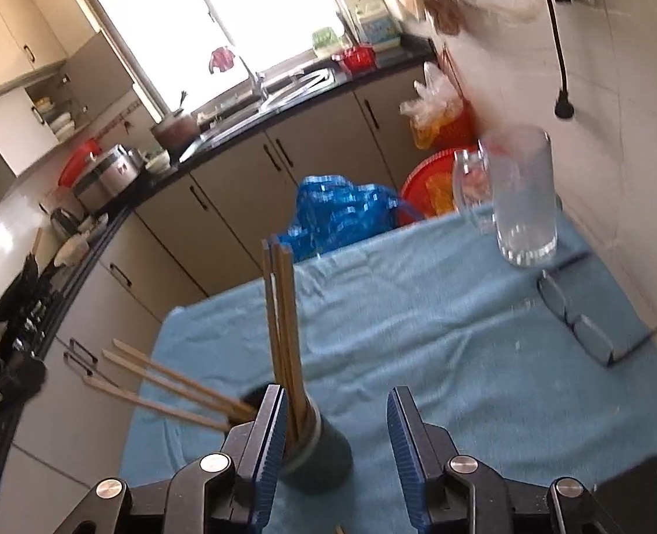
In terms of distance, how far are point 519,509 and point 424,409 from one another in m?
0.278

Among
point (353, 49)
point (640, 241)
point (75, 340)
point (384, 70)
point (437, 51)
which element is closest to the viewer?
point (640, 241)

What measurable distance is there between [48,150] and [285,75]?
4.038 feet

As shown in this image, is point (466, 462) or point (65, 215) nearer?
point (466, 462)

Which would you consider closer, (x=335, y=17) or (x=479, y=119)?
(x=479, y=119)

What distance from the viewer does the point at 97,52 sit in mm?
1383

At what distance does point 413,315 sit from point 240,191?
1208 millimetres

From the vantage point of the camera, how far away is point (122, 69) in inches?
58.44

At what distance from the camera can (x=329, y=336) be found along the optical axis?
442 millimetres

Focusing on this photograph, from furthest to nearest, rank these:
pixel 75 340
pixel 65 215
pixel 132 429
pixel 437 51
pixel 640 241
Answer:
1. pixel 65 215
2. pixel 437 51
3. pixel 75 340
4. pixel 132 429
5. pixel 640 241

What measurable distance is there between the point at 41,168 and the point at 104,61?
0.676 metres

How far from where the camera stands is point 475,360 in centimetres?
33.2

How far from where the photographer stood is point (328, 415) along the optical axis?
359mm

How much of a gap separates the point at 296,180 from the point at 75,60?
1.525 metres

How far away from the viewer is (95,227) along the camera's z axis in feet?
4.246

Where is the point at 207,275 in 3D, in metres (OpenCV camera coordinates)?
(-0.612, 0.034, 1.744)

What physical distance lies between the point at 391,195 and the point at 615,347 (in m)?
0.591

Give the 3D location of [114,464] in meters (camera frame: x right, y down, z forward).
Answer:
(-0.723, 0.634, 0.899)

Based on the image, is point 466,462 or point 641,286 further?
point 641,286

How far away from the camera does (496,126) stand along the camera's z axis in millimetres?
866

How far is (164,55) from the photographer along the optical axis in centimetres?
155.9

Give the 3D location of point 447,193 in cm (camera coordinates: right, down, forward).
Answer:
(29.0, -18.7, 83.9)

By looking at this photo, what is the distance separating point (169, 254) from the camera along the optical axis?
164.2 cm
